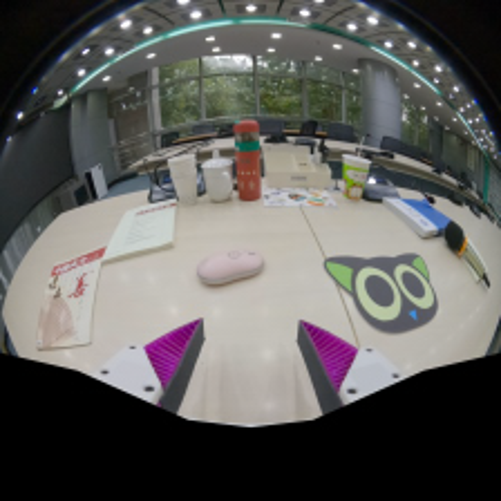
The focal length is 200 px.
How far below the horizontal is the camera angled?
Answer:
38 degrees
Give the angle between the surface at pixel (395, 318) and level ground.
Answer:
1 degree
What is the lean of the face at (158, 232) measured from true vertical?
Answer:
89 degrees
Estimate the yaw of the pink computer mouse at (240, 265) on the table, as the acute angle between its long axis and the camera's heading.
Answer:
79 degrees
